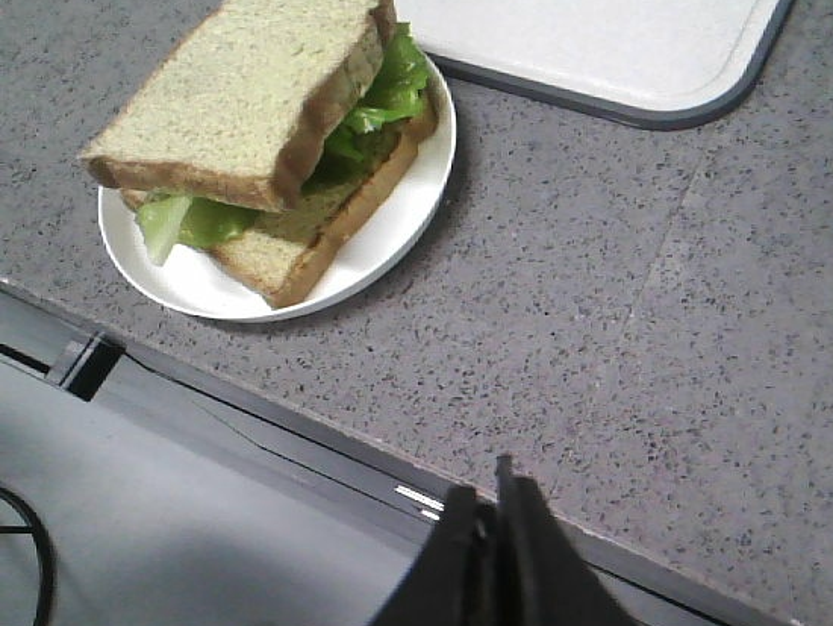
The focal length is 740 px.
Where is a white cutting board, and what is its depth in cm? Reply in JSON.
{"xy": [606, 37], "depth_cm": 39.0}
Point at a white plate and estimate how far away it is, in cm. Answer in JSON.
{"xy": [385, 235], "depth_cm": 35.5}
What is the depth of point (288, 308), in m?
0.33
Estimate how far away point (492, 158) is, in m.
0.38
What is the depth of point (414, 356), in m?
0.33
